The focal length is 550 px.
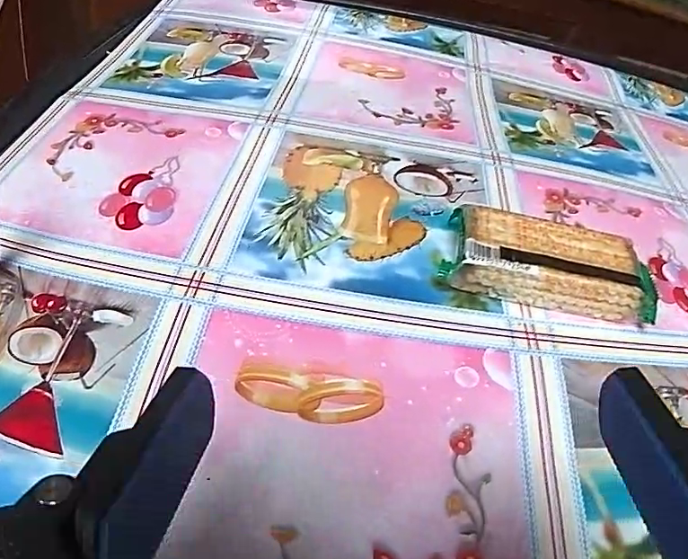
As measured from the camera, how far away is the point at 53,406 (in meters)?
0.180

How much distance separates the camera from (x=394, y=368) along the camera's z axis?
0.214 meters

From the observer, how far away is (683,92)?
1.640 ft

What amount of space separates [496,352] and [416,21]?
1.267 ft

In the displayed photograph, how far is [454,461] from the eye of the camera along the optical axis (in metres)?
0.187

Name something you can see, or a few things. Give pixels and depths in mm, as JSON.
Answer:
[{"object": "cracker packet", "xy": [547, 262], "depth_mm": 241}]

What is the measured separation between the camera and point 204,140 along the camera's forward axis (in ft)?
1.028

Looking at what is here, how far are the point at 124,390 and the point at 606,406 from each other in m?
0.161

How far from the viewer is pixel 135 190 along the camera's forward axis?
0.273 metres

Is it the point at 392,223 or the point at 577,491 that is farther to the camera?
the point at 392,223

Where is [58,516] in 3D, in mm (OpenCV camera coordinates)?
(-43, 36, 70)

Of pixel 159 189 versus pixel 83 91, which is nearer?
pixel 159 189

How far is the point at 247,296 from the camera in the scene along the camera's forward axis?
0.761 feet

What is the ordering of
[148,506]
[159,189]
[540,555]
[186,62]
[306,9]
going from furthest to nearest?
1. [306,9]
2. [186,62]
3. [159,189]
4. [540,555]
5. [148,506]

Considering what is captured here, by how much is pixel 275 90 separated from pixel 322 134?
0.070m

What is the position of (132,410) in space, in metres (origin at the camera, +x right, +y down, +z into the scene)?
(-0.077, 0.048, 0.186)

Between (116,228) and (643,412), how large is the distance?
0.775 ft

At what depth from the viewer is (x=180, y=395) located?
10.4cm
